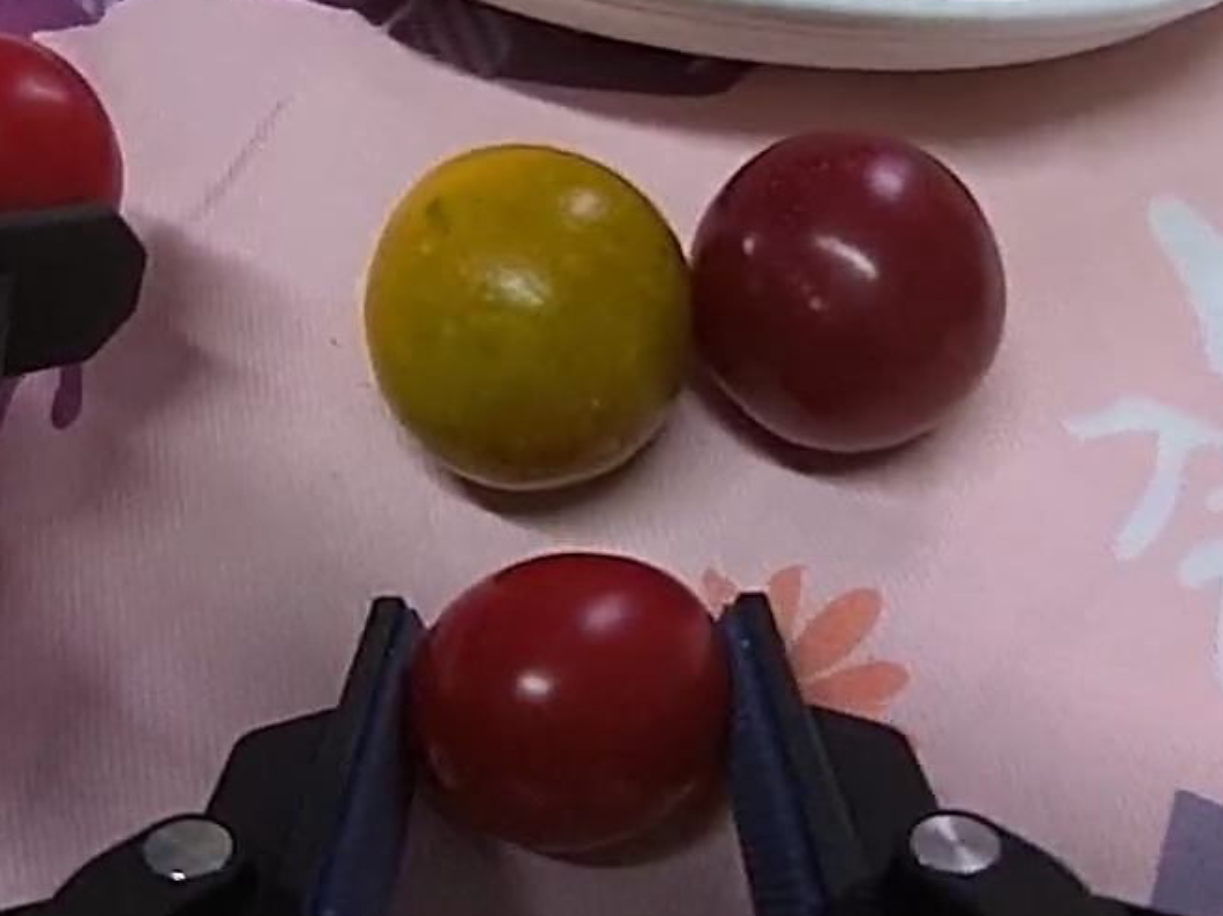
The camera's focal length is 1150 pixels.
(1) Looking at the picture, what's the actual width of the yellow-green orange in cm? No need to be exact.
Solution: 4 cm
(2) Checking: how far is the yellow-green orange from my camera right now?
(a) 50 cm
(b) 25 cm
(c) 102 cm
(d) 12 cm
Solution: d
